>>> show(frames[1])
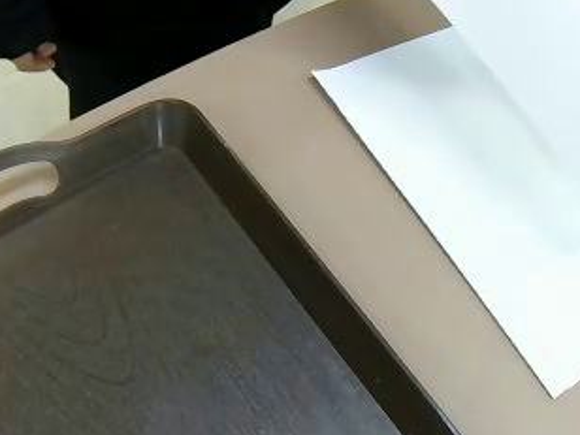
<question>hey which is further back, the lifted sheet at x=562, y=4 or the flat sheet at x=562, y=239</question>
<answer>flat sheet</answer>
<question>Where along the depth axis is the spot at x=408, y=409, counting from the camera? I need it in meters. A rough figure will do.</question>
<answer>0.38</answer>
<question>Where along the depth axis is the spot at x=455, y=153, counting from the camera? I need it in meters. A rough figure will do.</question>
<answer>0.50</answer>
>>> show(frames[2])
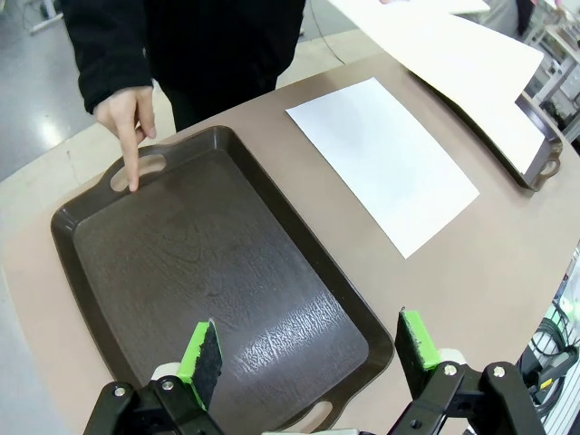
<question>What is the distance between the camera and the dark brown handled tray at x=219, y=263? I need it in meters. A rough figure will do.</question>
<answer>0.39</answer>
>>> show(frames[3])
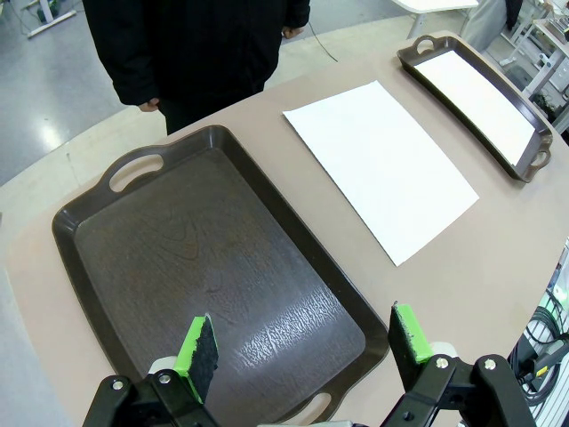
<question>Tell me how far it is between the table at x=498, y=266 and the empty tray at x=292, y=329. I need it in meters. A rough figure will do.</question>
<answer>0.36</answer>
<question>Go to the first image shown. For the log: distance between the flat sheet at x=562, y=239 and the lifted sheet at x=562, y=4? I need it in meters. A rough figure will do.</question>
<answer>0.17</answer>
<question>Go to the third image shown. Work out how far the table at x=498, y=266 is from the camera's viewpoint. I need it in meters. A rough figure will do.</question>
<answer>0.45</answer>
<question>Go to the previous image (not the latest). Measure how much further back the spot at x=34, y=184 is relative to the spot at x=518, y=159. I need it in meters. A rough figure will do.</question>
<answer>0.73</answer>
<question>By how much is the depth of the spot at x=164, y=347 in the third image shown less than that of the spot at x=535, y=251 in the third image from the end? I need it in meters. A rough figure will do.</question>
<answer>0.12</answer>
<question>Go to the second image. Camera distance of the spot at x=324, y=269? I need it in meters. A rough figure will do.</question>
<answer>0.40</answer>
